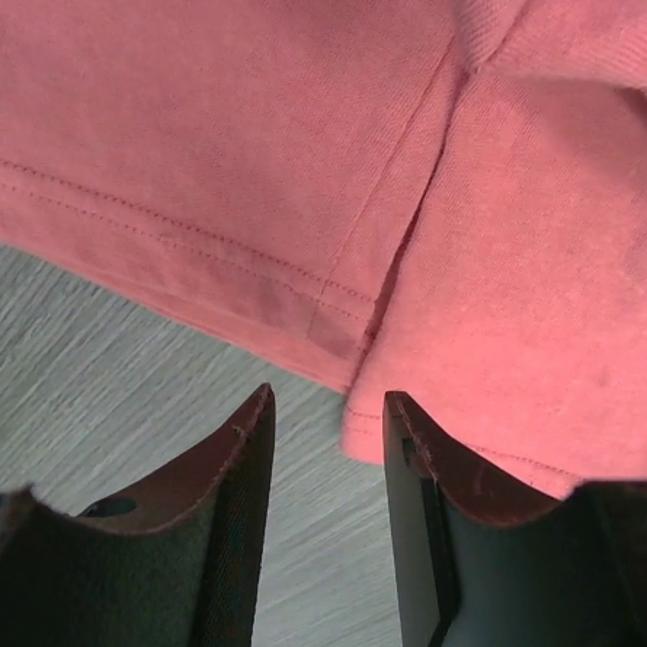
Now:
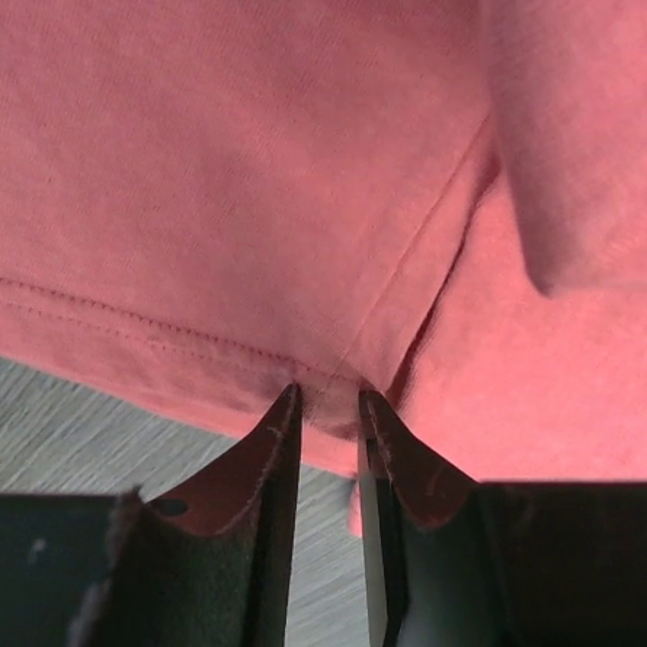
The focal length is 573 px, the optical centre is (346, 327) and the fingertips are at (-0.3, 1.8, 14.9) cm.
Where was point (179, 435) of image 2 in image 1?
[186, 346]
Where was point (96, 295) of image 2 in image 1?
[117, 191]
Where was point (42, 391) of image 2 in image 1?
[65, 295]
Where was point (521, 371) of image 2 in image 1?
[500, 281]
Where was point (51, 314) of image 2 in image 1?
[77, 209]
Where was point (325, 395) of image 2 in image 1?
[319, 302]
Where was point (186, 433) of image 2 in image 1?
[193, 344]
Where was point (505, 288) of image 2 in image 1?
[483, 191]
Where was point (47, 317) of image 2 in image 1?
[73, 211]
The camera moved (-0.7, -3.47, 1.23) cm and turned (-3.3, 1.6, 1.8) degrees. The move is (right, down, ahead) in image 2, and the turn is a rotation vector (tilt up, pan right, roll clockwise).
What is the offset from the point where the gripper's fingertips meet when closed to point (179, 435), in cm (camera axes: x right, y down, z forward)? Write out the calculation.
Same point in image 1: (186, 346)
Lens distortion: small
Corrected for the turn = (186, 346) rotated by (3.3, -1.6, -1.8) degrees = (169, 318)
Parallax in y = 318 − 435 = -117 px
Pixels from centre = 318 − 327 = -9 px
Depth = (focal length × move down − pixels from centre × move ahead) ÷ parallax = (573 × (-3.47) − (-9) × 1.23) ÷ (-117) = (-1988.31 − (-11.07)) ÷ (-117) = -1977.24 ÷ (-117) = 16.9 cm
Right of the camera = (x − centre x) × depth ÷ focal length = (179 − 346) × 16.9 ÷ 573 = -4.9 cm
Down from the camera = (y − centre y) × depth ÷ focal length = (435 − 327) × 16.9 ÷ 573 = 3.2 cm
Offset = (right, down, depth) − fingertips = (-4.9, 3.2, 16.9) − (-0.3, 1.8, 14.9) = (-4.6, 1.4, 2.0) cm
Between the fingers? no
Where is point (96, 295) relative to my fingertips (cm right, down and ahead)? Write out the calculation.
Same point in image 1: (117, 191)
Lens distortion: small
Corrected for the turn = (117, 191) rotated by (3.3, -1.6, -1.8) degrees = (90, 162)
Parallax in y = 162 − 295 = -133 px
Pixels from centre = 162 − 327 = -165 px
Depth = (focal length × move down − pixels from centre × move ahead) ÷ parallax = (573 × (-3.47) − (-165) × 1.23) ÷ (-133) = (-1988.31 − (-202.95)) ÷ (-133) = -1785.36 ÷ (-133) = 13.4 cm
Right of the camera = (x − centre x) × depth ÷ focal length = (96 − 346) × 13.4 ÷ 573 = -5.8 cm
Down from the camera = (y − centre y) × depth ÷ focal length = (295 − 327) × 13.4 ÷ 573 = -0.7 cm
Offset = (right, down, depth) − fingertips = (-5.8, -0.7, 13.4) − (-0.3, 1.8, 14.9) = (-5.5, -2.5, -1.5) cm
Between the fingers? no
